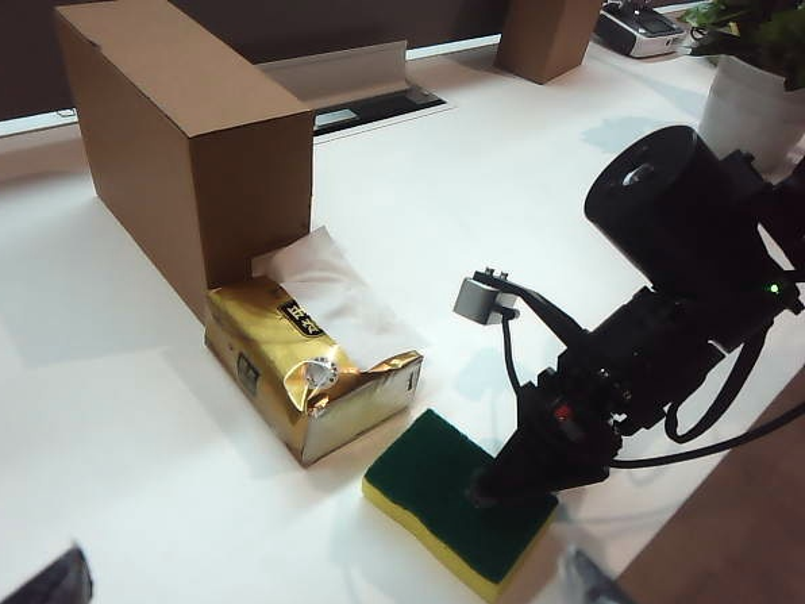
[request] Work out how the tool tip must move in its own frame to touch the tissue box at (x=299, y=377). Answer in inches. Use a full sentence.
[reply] In the end effector's own frame, reaching the tissue box at (x=299, y=377) takes a move of 1.9 inches to the left, 5.5 inches down and 10.4 inches forward.
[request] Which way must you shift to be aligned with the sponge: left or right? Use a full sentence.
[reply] Relative to the gripper, the sponge is on the right.
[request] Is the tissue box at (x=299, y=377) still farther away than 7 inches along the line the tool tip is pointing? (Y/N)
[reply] Y.
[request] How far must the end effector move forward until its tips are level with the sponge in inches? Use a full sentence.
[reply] Moving straight along its axis, the tool tip reaches the level of the sponge after 8.9 inches.
